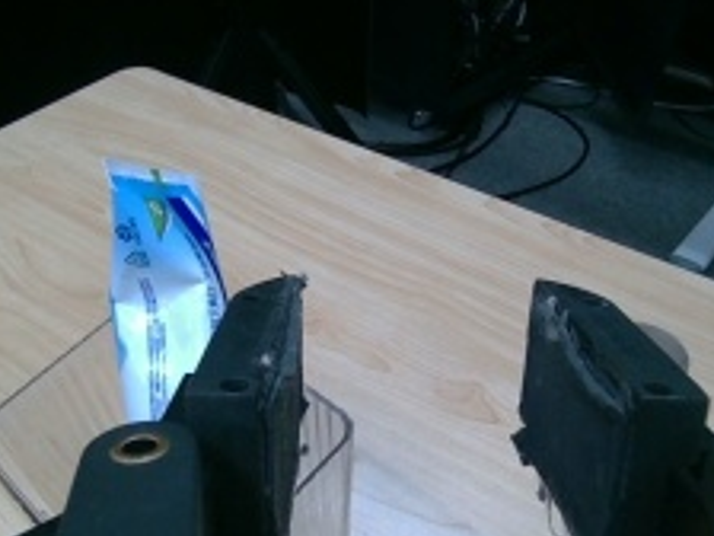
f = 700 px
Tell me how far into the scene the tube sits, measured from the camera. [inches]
9.6 inches
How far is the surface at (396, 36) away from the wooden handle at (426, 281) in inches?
not in frame
